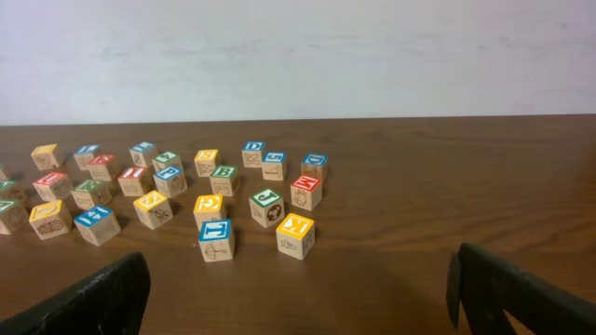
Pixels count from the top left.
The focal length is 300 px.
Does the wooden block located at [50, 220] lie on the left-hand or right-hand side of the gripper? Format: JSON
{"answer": "left"}
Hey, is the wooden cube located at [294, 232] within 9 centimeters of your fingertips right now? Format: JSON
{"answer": false}
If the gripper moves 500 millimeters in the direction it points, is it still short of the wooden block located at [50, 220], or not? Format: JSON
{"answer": false}
